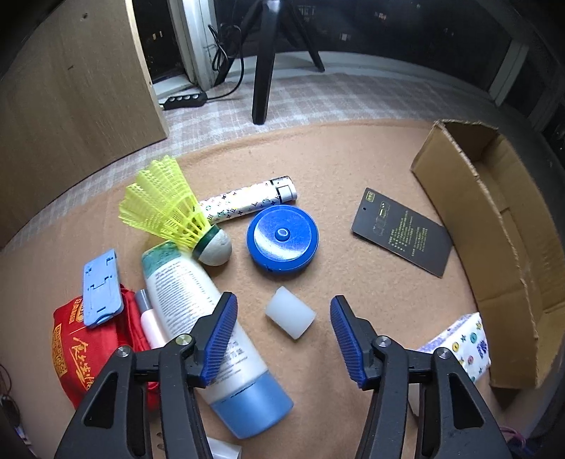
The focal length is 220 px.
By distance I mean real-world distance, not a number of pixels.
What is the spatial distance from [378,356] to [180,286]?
11.7cm

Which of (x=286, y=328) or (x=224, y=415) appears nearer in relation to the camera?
(x=224, y=415)

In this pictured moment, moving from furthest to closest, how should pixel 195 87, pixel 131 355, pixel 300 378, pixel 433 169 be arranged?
pixel 195 87, pixel 433 169, pixel 300 378, pixel 131 355

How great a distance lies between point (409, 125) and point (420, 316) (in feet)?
0.780

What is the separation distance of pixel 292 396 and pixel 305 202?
0.148 meters

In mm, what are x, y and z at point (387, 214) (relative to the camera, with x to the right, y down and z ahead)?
(89, -23, 171)

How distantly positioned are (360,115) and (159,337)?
0.307m

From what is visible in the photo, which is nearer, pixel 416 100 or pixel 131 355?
pixel 131 355

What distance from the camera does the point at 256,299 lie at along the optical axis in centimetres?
14.7

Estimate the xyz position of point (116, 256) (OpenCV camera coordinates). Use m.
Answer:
(-0.152, 0.015, 0.155)

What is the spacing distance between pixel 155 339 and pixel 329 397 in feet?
0.406

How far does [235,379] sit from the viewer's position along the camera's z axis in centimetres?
10.1

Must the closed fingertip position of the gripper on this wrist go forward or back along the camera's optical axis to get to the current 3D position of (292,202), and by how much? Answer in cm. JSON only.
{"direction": "forward", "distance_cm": 4.5}

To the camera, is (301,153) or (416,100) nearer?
(301,153)

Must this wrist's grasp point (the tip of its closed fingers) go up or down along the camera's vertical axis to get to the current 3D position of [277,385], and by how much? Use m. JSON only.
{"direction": "down", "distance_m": 0.053}

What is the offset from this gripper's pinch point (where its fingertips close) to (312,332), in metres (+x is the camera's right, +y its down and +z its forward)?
(0.020, 0.027, 0.007)

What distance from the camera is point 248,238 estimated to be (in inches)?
5.95

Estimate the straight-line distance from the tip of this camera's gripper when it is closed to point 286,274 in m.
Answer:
0.025

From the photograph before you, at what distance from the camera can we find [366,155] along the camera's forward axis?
0.198 metres

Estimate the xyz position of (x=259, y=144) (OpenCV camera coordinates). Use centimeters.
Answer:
(-2.5, -9.6, 20.3)

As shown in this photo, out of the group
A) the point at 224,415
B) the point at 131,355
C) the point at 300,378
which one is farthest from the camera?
the point at 300,378

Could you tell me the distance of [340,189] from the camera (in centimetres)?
18.1

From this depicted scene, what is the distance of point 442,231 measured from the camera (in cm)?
16.4

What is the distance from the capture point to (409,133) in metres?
0.217

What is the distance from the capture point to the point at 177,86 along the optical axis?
25.5 centimetres

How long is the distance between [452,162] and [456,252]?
83 mm

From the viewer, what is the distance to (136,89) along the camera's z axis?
0.501 ft
